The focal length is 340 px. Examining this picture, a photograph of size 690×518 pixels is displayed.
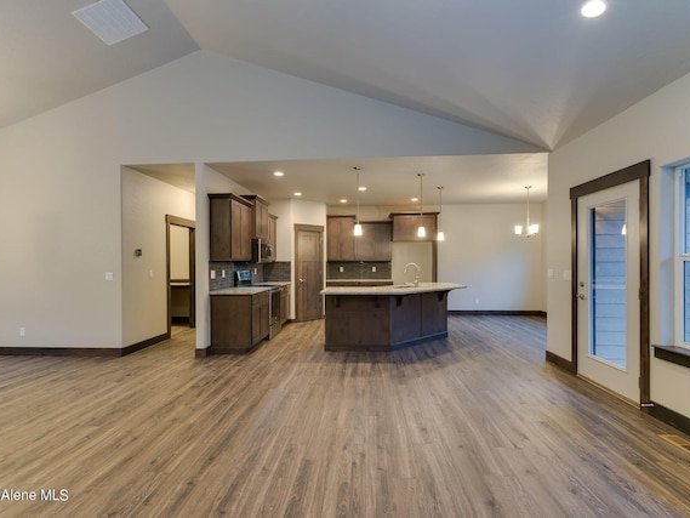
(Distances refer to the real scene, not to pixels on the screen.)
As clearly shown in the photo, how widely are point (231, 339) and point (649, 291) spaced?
4.78 m

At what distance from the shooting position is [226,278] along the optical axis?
5.56m

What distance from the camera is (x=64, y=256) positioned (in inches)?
187

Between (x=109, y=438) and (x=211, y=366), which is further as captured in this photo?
(x=211, y=366)

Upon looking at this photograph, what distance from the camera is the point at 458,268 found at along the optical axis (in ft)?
27.7

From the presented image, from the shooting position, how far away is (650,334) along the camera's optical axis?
2991 millimetres

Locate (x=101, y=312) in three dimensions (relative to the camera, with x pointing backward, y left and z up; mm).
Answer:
(-4743, 3500, -765)

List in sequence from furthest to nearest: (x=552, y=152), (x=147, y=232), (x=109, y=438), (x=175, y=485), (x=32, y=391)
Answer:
1. (x=147, y=232)
2. (x=552, y=152)
3. (x=32, y=391)
4. (x=109, y=438)
5. (x=175, y=485)

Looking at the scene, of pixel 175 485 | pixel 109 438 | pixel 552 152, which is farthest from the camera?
pixel 552 152

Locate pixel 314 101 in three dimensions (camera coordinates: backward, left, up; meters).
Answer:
(-4.69, 0.43, 2.20)

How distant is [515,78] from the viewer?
322cm

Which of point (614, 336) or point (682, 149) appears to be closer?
point (682, 149)

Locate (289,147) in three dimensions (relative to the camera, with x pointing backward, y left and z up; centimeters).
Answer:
(-471, 79, 157)

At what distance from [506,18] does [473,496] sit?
10.7 feet

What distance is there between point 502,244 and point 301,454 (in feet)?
24.6

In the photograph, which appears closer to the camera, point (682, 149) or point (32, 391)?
point (682, 149)

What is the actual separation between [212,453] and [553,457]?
7.65ft

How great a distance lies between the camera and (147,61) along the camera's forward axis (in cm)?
455

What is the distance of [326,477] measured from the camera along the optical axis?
2.08 meters

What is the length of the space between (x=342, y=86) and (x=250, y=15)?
1431 mm

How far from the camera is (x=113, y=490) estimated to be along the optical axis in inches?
75.6

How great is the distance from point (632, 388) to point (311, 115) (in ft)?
15.5

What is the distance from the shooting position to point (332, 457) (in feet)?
7.50
